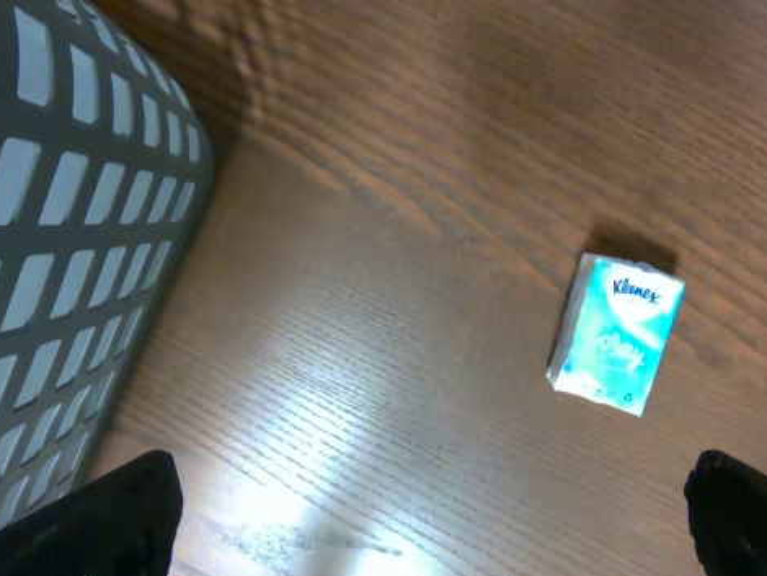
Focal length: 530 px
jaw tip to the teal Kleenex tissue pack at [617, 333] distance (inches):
8
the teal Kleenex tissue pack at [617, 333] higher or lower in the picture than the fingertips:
higher
